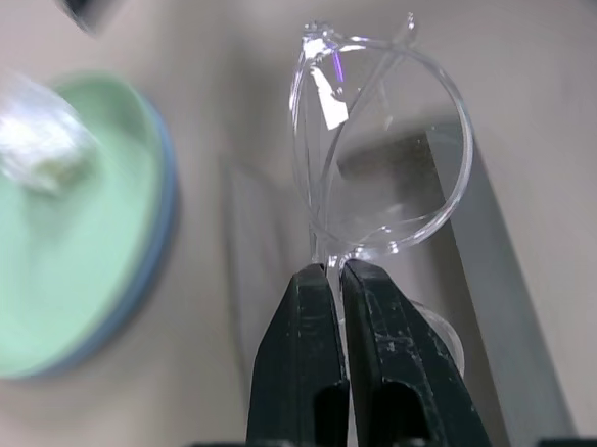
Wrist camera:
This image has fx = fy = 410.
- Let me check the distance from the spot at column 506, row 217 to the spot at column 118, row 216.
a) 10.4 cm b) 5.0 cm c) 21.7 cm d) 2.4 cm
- c
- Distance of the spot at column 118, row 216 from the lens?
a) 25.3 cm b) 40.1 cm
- a
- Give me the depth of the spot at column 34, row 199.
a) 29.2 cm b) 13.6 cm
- a
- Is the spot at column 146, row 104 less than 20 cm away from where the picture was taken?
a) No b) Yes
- a
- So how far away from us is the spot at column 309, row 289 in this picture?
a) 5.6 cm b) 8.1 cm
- b
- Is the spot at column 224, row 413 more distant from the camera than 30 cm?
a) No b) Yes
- a
